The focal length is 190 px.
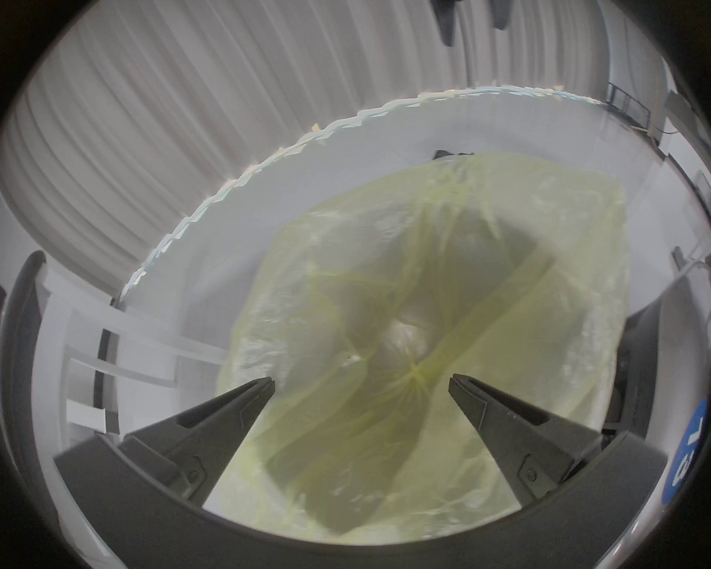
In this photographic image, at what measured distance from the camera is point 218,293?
1.747ft

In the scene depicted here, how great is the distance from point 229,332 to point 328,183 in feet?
1.845

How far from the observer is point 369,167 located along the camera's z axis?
1.971ft

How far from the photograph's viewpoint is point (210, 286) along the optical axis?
564mm

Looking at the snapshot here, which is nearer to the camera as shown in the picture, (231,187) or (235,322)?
(235,322)

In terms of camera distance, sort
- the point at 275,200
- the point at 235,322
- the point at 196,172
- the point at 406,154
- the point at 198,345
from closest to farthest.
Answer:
the point at 198,345, the point at 235,322, the point at 406,154, the point at 275,200, the point at 196,172

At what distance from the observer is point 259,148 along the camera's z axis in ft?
2.809

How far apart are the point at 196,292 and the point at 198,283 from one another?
0.040 meters

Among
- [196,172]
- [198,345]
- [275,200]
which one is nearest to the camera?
[198,345]

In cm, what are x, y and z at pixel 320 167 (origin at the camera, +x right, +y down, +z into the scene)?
(-14.8, -47.5, 70.2)

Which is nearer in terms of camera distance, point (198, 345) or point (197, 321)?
point (198, 345)

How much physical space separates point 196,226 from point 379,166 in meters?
1.081

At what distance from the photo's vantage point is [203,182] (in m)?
0.868

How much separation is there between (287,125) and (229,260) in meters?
0.807

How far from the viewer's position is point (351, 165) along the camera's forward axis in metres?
0.636

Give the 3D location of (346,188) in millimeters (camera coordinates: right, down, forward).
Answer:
(-32, -307, 576)

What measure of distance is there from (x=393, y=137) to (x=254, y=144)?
738 mm

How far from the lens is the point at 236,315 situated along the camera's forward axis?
465mm

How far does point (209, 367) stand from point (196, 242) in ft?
2.322

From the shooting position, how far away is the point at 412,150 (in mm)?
591

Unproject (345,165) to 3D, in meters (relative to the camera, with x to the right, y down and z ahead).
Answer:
(-0.042, -0.449, 0.652)

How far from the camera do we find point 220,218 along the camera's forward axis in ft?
2.650

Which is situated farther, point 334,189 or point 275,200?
point 275,200
